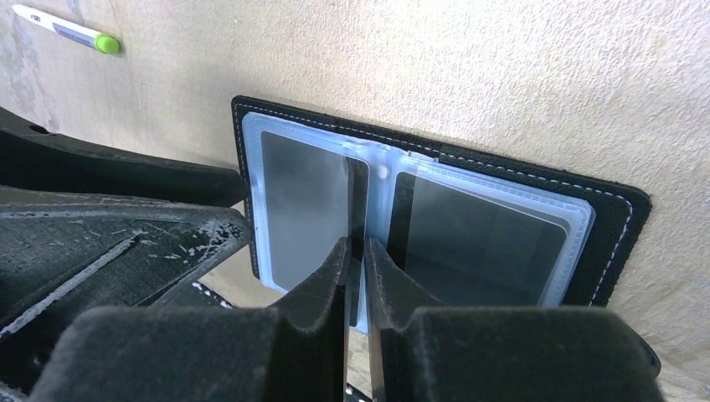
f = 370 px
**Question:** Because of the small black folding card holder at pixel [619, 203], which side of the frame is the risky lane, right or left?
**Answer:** Right

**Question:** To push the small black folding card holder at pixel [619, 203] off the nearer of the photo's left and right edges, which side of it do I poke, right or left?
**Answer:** Left

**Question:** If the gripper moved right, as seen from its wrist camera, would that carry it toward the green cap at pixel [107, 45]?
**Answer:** No

